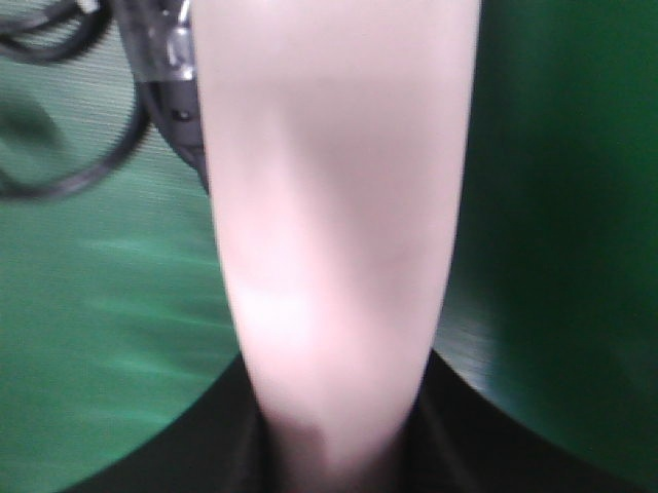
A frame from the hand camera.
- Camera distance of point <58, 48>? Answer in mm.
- 138 millimeters.
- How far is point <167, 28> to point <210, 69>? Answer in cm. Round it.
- 9 centimeters.
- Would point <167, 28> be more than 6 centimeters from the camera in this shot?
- Yes.
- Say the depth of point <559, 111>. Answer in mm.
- 141 millimeters.
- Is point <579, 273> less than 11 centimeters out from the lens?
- No.
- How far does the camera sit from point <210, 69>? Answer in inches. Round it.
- 3 inches.
